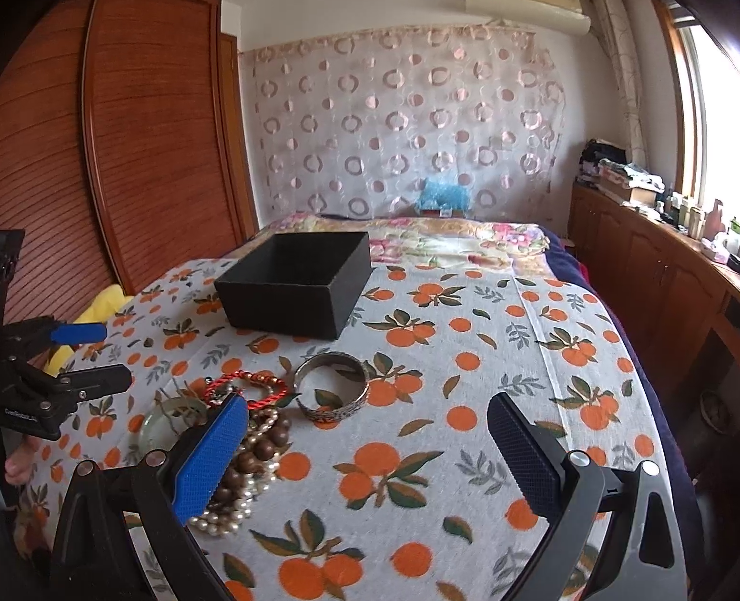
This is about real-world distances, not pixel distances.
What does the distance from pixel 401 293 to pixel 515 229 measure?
3.951 ft

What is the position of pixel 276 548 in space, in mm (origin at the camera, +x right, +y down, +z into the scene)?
(-52, 136, 112)

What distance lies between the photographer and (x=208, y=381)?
222 millimetres

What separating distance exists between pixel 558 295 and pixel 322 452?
30.2 centimetres

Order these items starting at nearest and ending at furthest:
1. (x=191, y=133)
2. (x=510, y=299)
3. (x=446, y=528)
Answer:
(x=446, y=528) < (x=510, y=299) < (x=191, y=133)

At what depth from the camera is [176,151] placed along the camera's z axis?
87.9 cm

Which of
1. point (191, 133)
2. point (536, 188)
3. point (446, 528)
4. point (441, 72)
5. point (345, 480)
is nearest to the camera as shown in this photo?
point (446, 528)

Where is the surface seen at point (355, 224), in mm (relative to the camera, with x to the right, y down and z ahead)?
(-75, -388, 1459)

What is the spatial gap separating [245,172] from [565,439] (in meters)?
2.526

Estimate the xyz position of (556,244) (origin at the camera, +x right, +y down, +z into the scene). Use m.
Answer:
(0.859, -0.268, 1.145)

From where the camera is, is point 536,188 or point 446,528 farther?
point 536,188

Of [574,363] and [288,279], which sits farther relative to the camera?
[288,279]

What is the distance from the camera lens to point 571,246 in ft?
5.597

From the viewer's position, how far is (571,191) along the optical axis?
1.669 metres

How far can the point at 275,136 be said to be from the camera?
1959mm

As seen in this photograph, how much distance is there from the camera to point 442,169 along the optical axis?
6.250 ft

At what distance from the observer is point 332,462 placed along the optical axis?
0.535 feet

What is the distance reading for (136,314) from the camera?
13.39 inches

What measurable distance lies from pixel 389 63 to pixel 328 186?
106.4cm

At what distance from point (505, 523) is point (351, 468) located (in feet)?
0.327

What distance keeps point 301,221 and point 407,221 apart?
1.772ft

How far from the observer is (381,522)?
0.417 feet

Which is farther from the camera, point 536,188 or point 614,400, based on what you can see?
point 536,188
